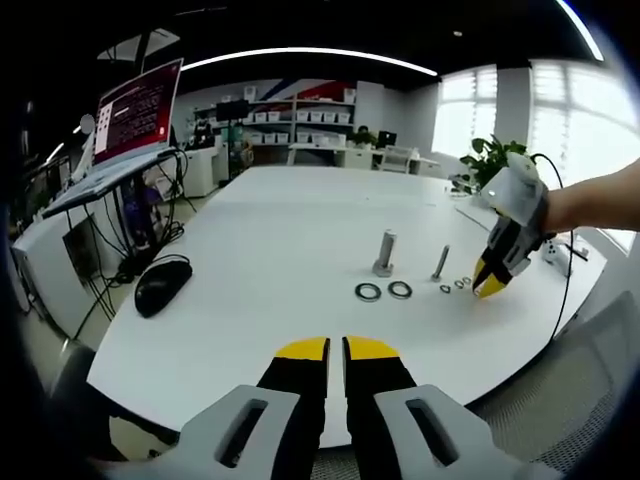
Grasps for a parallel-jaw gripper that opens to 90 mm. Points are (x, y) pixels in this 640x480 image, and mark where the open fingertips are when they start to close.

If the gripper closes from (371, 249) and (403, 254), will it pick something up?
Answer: Yes

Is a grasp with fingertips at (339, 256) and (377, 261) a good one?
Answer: No

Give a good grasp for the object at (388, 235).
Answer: [[370, 248], [404, 252]]

